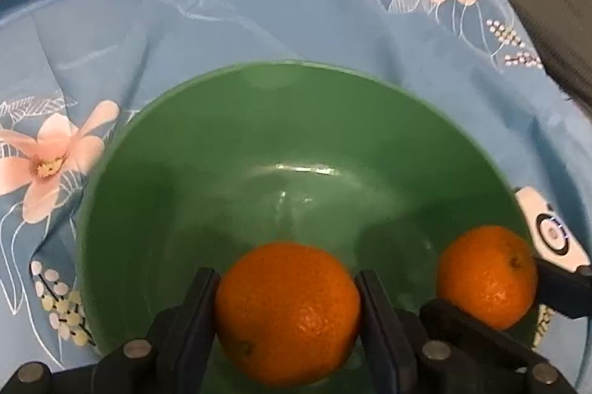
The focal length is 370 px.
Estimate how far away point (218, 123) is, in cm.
20.4
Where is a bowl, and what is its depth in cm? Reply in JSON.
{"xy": [245, 157], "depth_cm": 22.7}
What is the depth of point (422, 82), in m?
0.37
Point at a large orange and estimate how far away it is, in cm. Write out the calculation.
Location: (289, 304)
Edges: (215, 313), (359, 313)
Apparent span = 359 - 215 = 144 px
True span ≈ 4.0 cm
Distance = focal length · true span / apparent span = 370 · 4.0 / 144 = 10.3 cm
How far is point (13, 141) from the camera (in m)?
0.20
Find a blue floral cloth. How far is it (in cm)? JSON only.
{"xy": [5, 148], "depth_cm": 19.0}
